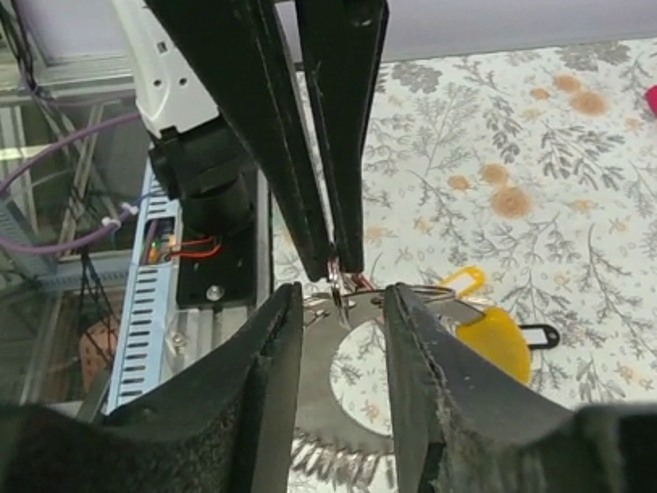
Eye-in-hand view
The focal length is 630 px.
**Please report the distance between the lens and the point at <628, 104>.
[1] 24.2 cm
[2] 68.4 cm
[3] 40.7 cm
[4] 14.4 cm**
2

**Now find how far the point at <510, 42> is from the point at <394, 290>.
[1] 36.0 cm
[2] 78.8 cm**
2

**Is the point at <394, 290> nearer the camera than the point at <515, 403>, or is it the reverse?
[1] the point at <394, 290>
[2] the point at <515, 403>**
2

**Please identify which of the point at <215, 369> and the point at <598, 28> is nearest the camera.
[1] the point at <215, 369>
[2] the point at <598, 28>**
1

**Out of the point at <510, 42> and the point at <270, 380>, which is closer in?
[1] the point at <510, 42>
[2] the point at <270, 380>**
2

